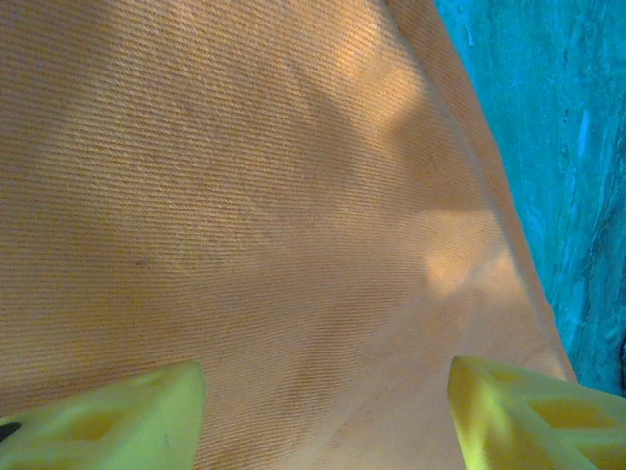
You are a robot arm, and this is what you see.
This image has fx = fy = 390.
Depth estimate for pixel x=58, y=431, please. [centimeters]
around 6.4 centimeters
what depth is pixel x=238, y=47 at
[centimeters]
around 9.4 centimeters
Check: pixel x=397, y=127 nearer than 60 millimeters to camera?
no
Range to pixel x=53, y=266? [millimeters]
around 87 millimeters
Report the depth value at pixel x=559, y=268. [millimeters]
around 291 millimeters
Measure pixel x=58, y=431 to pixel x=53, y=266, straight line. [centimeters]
around 3.8 centimeters
